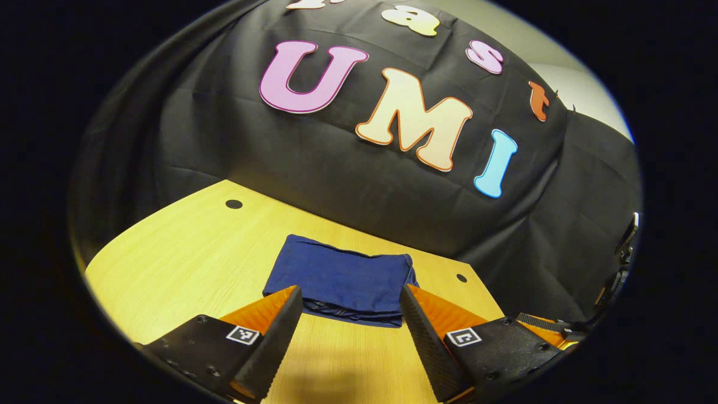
closer: the jeans at x=343, y=280 or the spot at x=256, y=320 = the spot at x=256, y=320
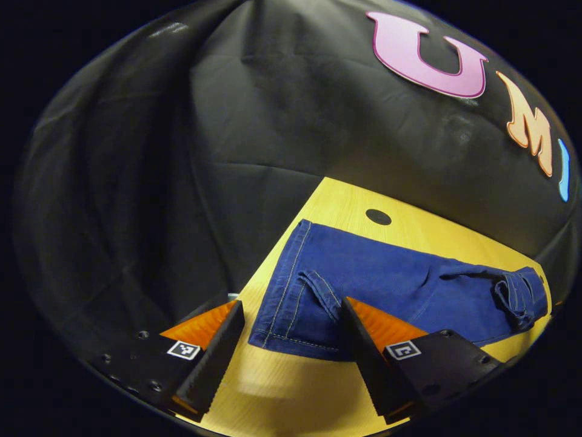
closer: the spot at x=380, y=336 or the spot at x=349, y=320 = the spot at x=380, y=336
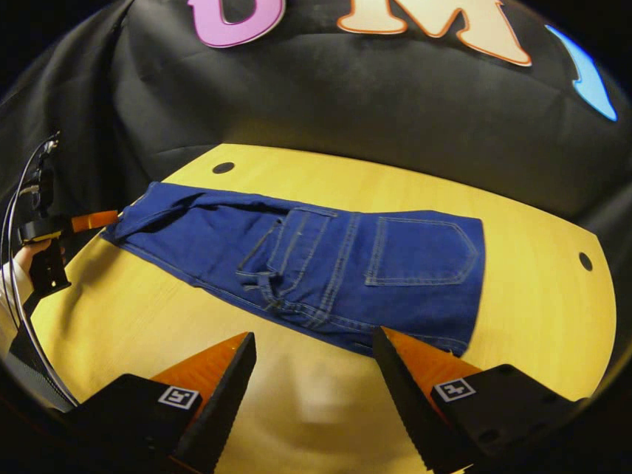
closer: the spot at x=276, y=353 or the spot at x=391, y=139 = the spot at x=276, y=353
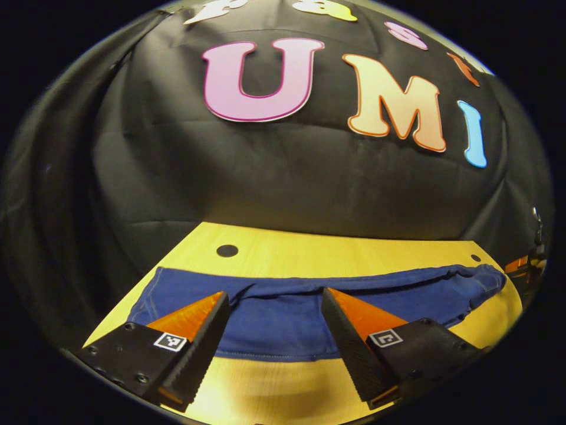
closer: the jeans at x=297, y=306 or the spot at x=131, y=226 = the jeans at x=297, y=306
